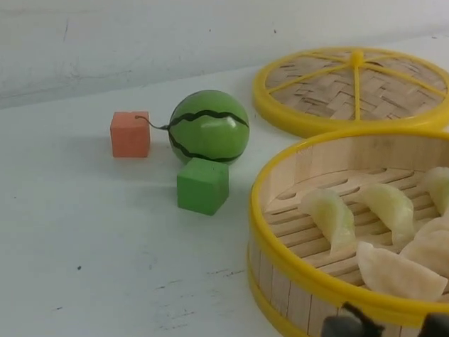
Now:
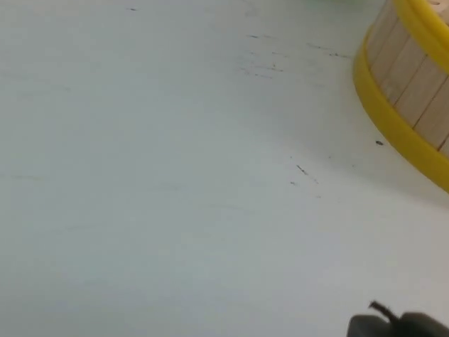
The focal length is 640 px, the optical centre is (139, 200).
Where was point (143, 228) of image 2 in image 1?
out of view
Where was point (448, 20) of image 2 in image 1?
[307, 211]
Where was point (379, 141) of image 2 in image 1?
out of view
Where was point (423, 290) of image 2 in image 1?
out of view
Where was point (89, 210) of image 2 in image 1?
out of view
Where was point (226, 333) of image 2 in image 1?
out of view
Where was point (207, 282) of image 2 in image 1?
out of view
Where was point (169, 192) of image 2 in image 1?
out of view
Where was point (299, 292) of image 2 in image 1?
out of view
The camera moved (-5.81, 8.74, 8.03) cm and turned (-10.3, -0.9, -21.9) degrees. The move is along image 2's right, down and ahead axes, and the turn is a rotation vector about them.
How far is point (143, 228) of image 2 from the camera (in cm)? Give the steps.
Same point in image 1: out of view, so can't triangulate
Depth ≈ 27.5 cm
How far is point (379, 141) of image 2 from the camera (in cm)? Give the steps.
Same point in image 1: out of view, so can't triangulate
Depth ≈ 36.2 cm
